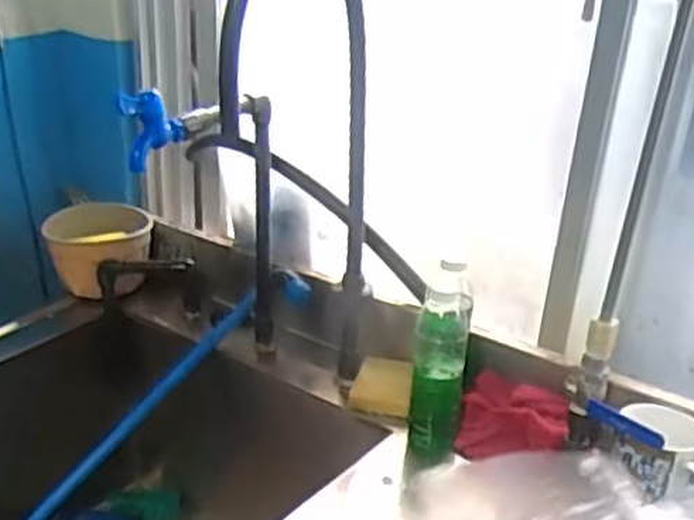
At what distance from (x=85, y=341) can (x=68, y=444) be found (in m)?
0.170

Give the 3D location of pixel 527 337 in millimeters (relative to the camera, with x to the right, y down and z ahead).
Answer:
(245, 109, 1170)

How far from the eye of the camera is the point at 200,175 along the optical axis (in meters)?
1.448

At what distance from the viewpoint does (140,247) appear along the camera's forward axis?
129.2cm

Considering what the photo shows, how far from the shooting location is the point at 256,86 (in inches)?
54.32

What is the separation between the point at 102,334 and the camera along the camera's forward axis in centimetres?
124.3

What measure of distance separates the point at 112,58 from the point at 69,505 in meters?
0.713

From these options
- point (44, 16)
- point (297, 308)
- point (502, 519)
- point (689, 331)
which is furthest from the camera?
point (44, 16)

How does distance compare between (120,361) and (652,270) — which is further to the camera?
(120,361)

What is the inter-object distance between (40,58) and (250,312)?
1.803ft

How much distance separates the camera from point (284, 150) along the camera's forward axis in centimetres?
139.6

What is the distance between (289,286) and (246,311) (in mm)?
69

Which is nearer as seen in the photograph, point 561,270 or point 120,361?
point 561,270

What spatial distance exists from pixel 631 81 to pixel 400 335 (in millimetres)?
404

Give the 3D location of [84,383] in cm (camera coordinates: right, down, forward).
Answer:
(-40.3, 18.9, 124.3)

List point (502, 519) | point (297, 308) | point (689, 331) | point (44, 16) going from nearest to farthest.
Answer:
point (502, 519), point (689, 331), point (297, 308), point (44, 16)

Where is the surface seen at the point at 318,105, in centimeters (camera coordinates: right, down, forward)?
(-5.2, -25.3, 143.6)

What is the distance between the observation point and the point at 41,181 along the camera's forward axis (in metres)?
1.372

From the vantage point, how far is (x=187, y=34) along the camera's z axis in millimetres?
1394

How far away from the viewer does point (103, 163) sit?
1382mm

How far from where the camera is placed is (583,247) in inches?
41.27

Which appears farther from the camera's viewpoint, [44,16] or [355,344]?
[44,16]

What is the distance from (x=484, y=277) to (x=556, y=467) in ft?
2.348
